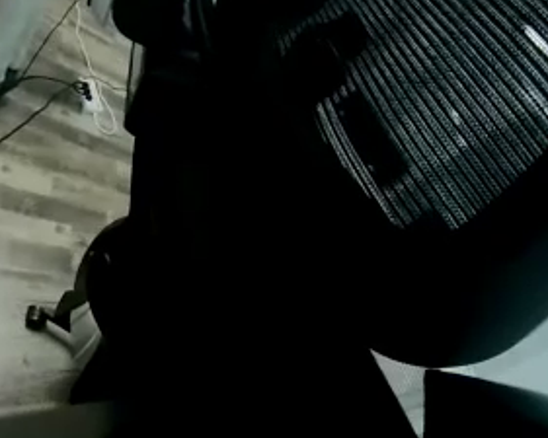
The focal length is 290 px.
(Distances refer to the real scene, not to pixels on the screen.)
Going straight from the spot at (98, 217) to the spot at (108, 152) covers 15.3in.
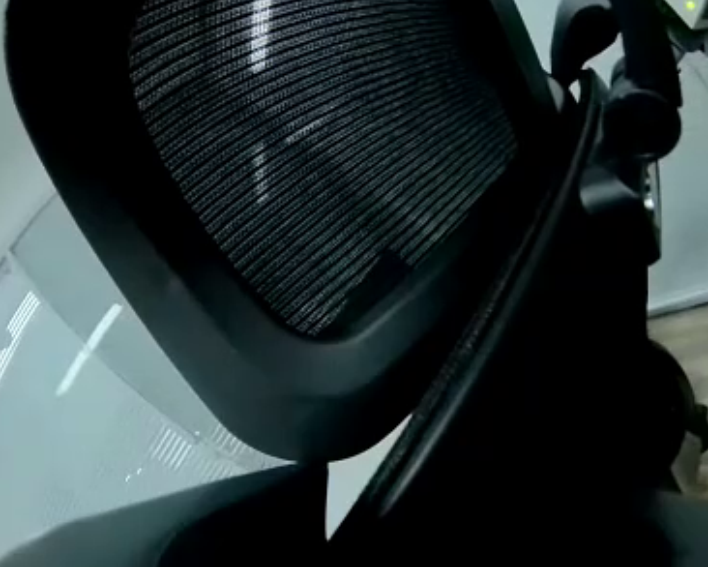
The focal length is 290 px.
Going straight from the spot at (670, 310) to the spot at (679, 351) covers 7.5in.
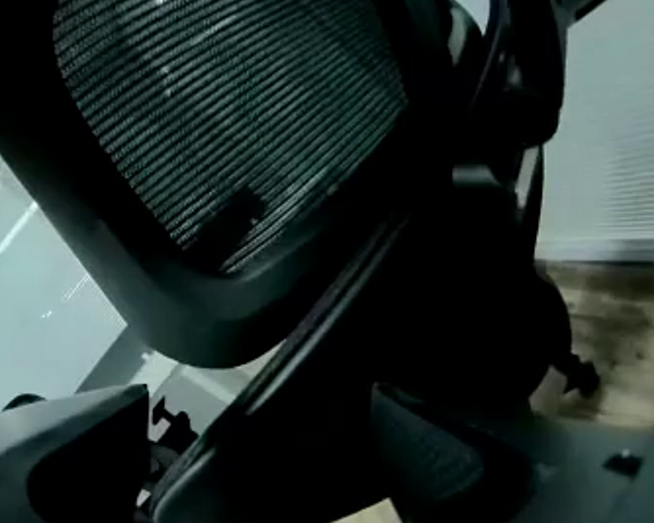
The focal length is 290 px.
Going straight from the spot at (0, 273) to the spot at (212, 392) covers 63.5in.
